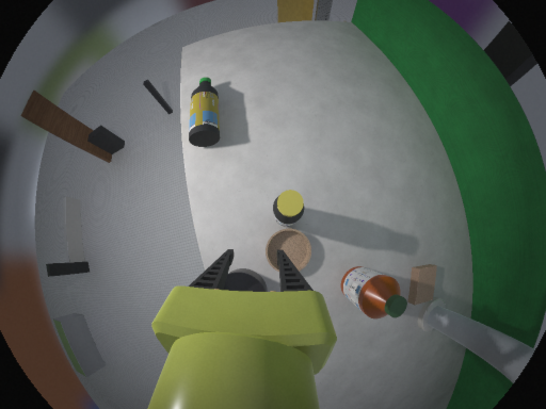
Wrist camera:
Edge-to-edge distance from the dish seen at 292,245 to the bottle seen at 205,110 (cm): 21.8
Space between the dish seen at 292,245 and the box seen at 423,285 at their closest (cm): 24.6
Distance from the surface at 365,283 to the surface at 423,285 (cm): 20.4
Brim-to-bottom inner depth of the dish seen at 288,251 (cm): 1.6
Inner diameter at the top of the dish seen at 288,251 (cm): 7.5
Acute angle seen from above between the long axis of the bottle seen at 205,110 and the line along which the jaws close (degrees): 81
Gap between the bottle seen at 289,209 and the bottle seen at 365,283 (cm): 14.2
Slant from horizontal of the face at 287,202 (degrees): 0
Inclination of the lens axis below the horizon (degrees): 81
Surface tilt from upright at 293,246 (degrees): 90
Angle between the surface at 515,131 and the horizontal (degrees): 90
